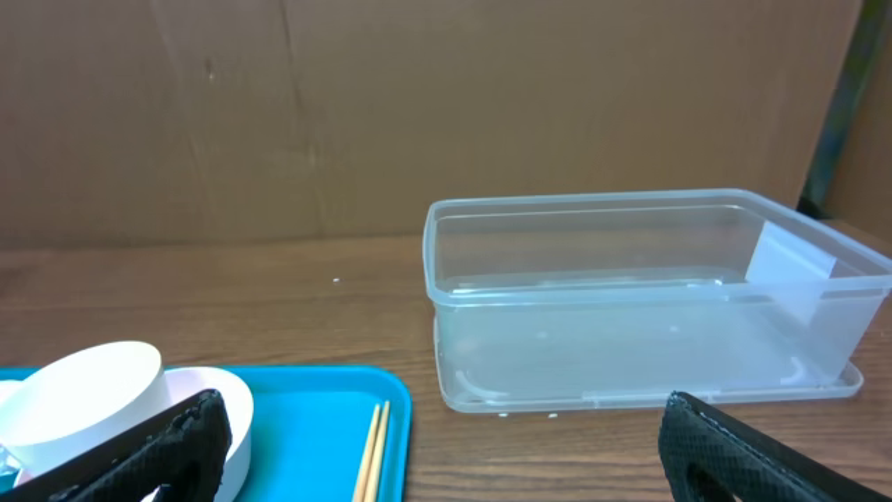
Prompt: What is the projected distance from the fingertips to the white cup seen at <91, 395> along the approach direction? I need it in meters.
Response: Roughly 0.114 metres.

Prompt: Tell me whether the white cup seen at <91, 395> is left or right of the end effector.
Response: Left.

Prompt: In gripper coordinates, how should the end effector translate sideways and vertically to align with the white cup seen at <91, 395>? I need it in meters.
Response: 0.190 metres to the left, then 0.101 metres down.

